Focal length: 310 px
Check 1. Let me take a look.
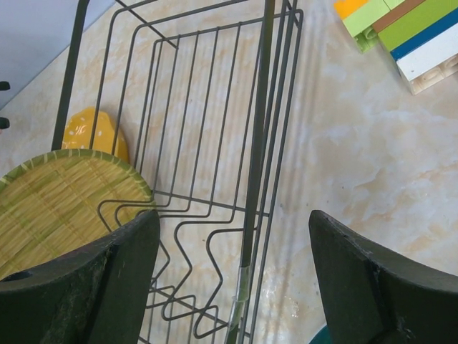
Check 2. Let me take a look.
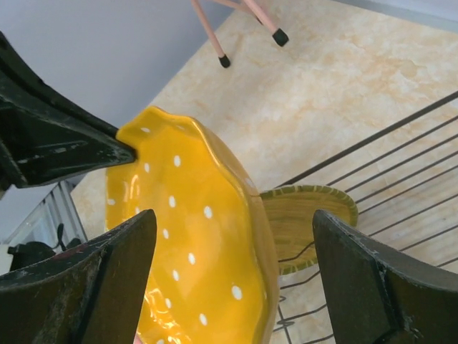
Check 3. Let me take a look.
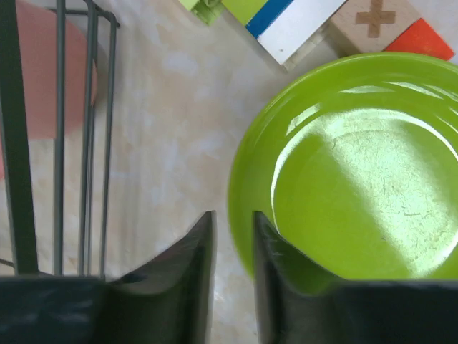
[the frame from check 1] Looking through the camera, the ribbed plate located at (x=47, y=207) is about 310 millimeters away.
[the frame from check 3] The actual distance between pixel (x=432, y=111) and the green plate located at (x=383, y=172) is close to 39 millimeters.
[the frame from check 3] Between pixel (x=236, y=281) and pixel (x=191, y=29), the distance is 177 millimeters.
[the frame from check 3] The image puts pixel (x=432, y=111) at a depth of 151 millimeters.
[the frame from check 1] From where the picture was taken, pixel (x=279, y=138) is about 308 millimeters away.
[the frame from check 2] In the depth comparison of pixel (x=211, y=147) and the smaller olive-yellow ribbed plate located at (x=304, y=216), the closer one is pixel (x=211, y=147).
